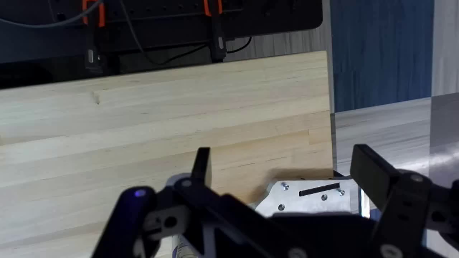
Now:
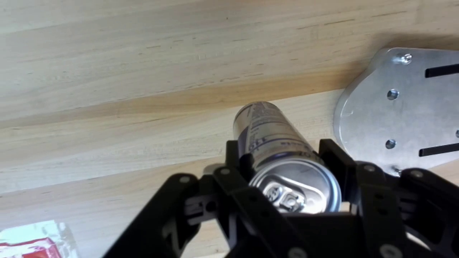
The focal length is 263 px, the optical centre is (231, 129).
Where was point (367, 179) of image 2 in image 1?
on the gripper
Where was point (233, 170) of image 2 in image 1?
on the gripper
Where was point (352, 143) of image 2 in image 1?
hidden
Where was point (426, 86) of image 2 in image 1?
[300, 201]
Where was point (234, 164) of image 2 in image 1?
on the gripper
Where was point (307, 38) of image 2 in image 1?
[226, 175]
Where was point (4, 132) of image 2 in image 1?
out of view
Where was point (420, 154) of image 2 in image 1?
hidden
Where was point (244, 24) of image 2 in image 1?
[186, 169]
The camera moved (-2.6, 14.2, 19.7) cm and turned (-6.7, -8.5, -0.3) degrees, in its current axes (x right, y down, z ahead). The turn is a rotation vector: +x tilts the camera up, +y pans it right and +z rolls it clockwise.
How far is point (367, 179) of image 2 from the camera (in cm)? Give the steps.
In image 1: it moves with the camera, so can't triangulate
Estimated depth ~ 11.6 cm
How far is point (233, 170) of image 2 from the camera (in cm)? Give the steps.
In image 1: it moves with the camera, so can't triangulate
Estimated depth ~ 12.6 cm
